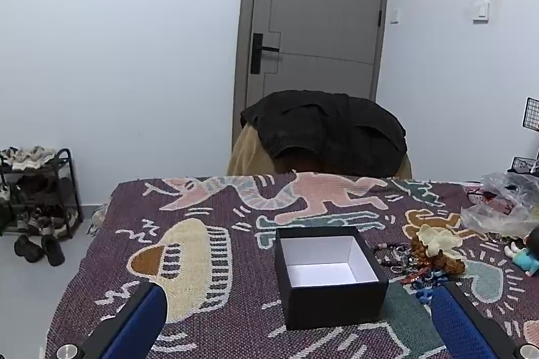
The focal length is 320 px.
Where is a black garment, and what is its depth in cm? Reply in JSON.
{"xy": [355, 137], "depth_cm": 87.8}
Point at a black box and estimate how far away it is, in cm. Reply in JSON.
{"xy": [333, 292], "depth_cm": 29.3}
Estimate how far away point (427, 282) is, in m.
0.395
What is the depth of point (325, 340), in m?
0.298
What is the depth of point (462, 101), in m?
1.198
